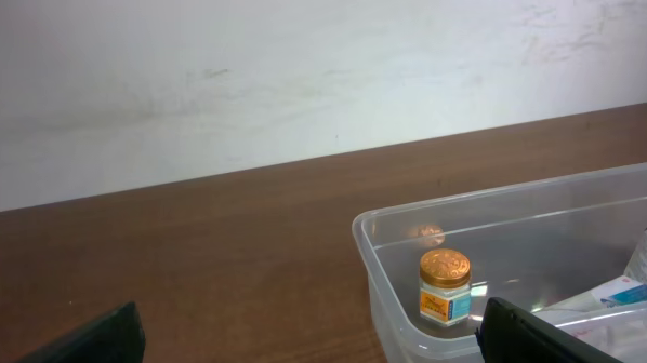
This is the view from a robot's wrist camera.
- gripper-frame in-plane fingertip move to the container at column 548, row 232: 21.2 cm right / 9.7 cm down
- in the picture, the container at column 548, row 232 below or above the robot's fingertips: above
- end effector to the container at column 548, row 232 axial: 19.9 cm
